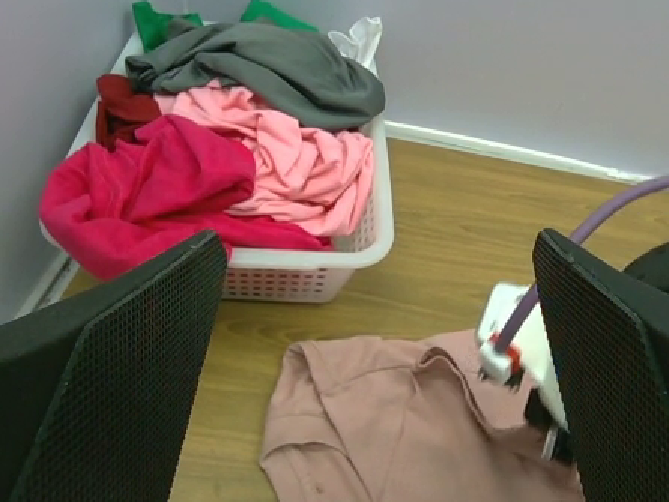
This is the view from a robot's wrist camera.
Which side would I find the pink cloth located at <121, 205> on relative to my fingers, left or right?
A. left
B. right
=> A
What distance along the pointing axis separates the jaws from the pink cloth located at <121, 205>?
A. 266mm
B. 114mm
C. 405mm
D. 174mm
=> D
